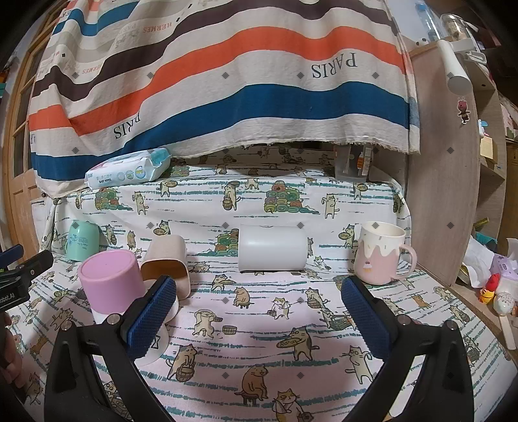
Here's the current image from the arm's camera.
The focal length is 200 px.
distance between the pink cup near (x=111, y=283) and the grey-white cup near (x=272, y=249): 0.23 metres
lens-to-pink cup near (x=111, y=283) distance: 0.12 metres
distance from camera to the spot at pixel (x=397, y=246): 0.25 metres
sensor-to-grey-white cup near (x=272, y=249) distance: 0.30 metres
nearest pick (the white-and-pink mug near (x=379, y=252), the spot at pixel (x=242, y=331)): The spot at pixel (x=242, y=331)
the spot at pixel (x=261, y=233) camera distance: 0.31 metres
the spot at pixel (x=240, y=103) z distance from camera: 0.31 metres
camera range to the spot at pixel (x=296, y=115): 0.33 metres
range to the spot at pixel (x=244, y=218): 0.38 metres
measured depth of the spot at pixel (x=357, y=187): 0.38 metres
